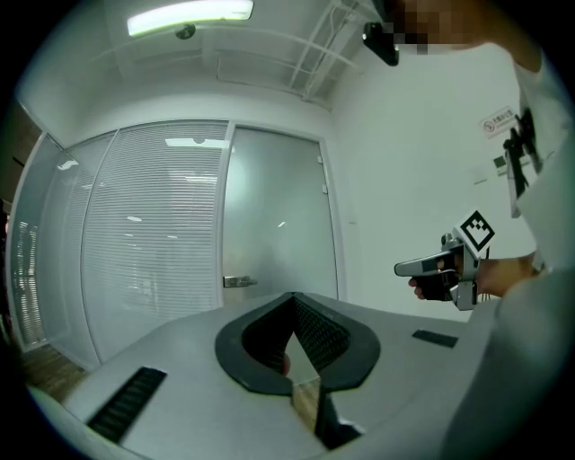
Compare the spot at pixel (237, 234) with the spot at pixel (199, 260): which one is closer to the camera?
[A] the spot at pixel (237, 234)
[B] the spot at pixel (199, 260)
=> [B]
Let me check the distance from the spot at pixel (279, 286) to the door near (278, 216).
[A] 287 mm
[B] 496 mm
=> [B]
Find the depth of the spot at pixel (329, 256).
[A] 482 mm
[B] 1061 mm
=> [B]
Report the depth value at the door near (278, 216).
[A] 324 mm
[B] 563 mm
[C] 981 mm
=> [C]
